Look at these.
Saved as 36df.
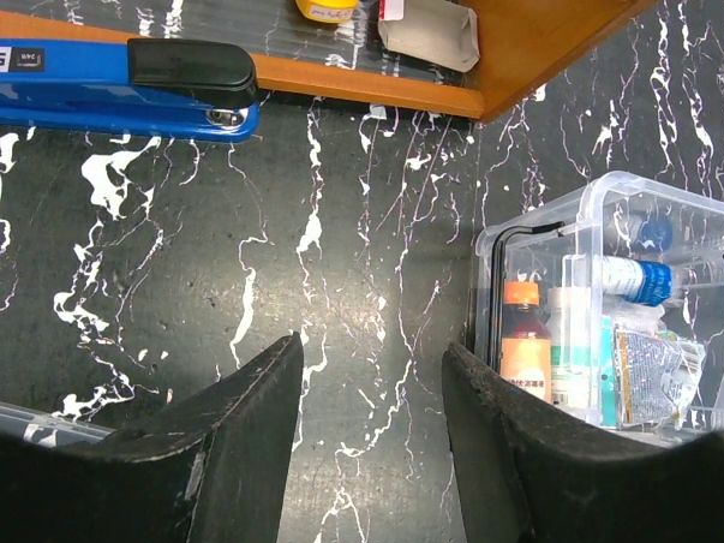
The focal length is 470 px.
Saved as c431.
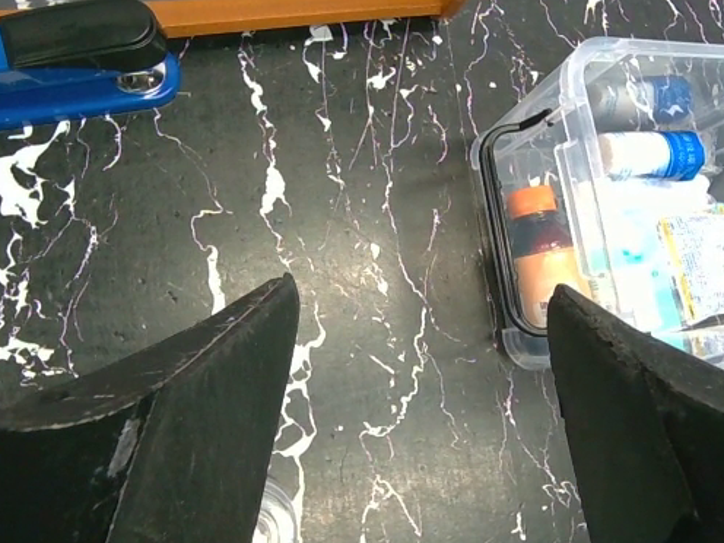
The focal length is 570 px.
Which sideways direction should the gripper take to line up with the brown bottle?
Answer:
Right
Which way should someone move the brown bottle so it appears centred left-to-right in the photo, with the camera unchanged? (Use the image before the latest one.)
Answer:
Left
